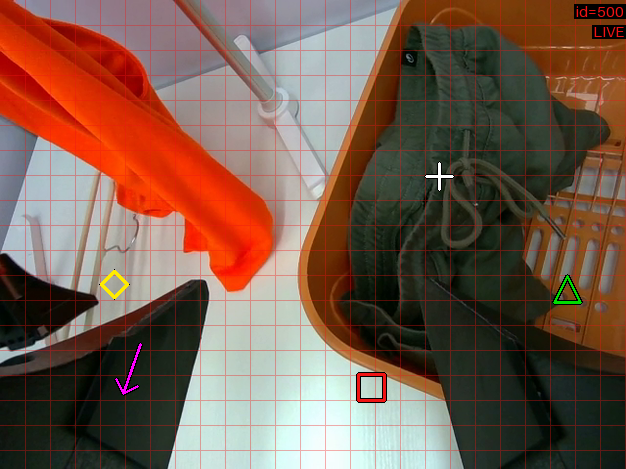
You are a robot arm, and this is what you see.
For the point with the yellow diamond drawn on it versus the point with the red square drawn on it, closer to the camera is the point with the red square drawn on it.
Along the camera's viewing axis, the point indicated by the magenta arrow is 8.7 cm out.
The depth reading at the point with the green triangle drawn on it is 35.9 cm.
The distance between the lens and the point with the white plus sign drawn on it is 28.3 cm.
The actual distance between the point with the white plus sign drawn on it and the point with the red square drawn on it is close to 24.7 cm.
